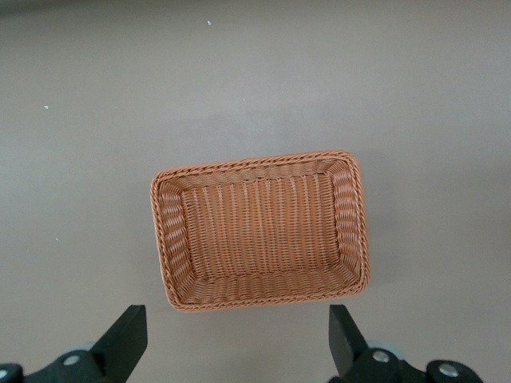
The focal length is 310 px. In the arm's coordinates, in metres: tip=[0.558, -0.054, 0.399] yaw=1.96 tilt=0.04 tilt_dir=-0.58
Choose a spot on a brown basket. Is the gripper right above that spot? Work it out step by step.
Brown basket: at (254, 231)
Where the gripper would land: (260, 204)
Offset right in the picture ≈ -0.012 m
Offset up in the picture ≈ -0.049 m
Picture right, in the arm's axes = (cos(yaw), sin(yaw)) = (cos(1.96), sin(1.96)) = (-0.379, 0.925)
Picture up, in the arm's axes = (-sin(yaw), cos(yaw)) = (-0.925, -0.379)
Move = offset right * picture right + offset up * picture up = -0.012 * (-0.379, 0.925) + (-0.049) * (-0.925, -0.379) = (0.050, 0.007) m
Target = tip + move = (0.558, -0.054) + (0.050, 0.007) = (0.608, -0.047) m
Distance to move = sqrt(0.050^2 + 0.007^2) = 0.050 m
Lined up (within 0.02 m)? 0.050 >= 0.02, so no
